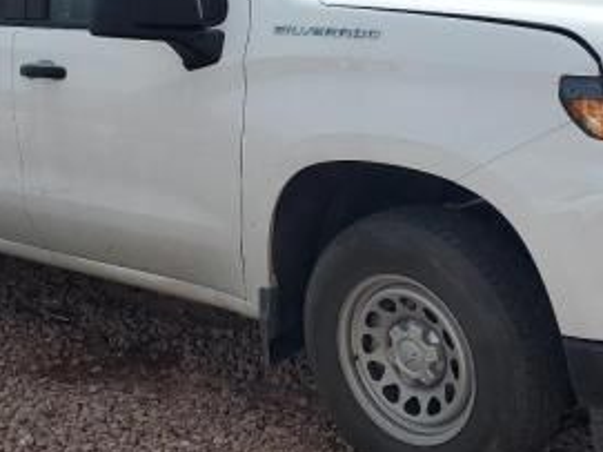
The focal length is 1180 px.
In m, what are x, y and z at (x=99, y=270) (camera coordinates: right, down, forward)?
(-0.75, 0.16, 4.43)

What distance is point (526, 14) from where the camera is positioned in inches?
118

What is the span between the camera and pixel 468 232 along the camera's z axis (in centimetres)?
316

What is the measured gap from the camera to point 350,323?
11.4 ft

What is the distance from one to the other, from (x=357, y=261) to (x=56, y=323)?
2.33m

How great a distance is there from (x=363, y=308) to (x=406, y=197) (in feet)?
1.18

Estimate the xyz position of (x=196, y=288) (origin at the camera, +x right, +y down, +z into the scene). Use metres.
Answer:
(-0.35, 0.21, 4.00)

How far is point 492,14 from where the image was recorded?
9.95 ft

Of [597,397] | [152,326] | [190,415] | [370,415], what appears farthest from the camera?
[152,326]

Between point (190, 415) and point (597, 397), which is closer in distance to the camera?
point (597, 397)

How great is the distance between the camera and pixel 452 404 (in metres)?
3.33

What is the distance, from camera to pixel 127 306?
5436 mm

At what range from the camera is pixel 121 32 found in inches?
138

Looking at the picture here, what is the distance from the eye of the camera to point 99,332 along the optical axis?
5135 mm

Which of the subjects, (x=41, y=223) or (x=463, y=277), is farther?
(x=41, y=223)

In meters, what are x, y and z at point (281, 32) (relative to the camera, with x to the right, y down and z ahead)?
(-0.06, -0.57, 3.48)

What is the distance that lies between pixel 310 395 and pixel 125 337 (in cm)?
111

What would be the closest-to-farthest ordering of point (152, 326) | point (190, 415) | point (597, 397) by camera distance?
point (597, 397) < point (190, 415) < point (152, 326)

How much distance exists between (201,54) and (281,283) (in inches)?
29.6

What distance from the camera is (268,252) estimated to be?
12.0ft

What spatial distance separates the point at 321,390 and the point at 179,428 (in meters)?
0.66

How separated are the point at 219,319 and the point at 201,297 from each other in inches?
45.7

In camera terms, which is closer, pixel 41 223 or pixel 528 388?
pixel 528 388
